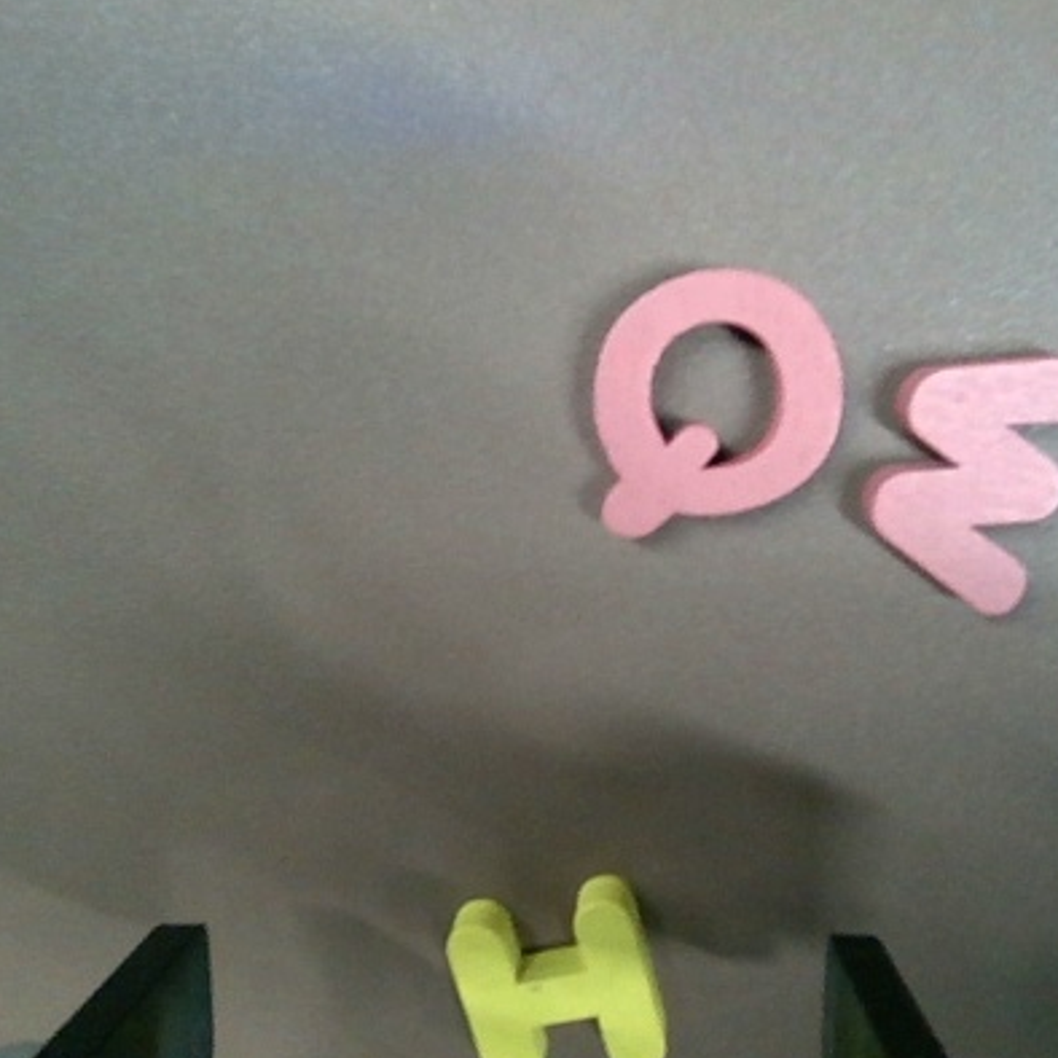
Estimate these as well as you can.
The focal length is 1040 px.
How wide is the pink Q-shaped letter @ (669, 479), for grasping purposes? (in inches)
1.3
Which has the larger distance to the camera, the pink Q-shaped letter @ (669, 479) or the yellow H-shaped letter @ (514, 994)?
yellow H-shaped letter
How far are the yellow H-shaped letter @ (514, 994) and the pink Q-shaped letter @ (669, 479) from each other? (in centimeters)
8.4
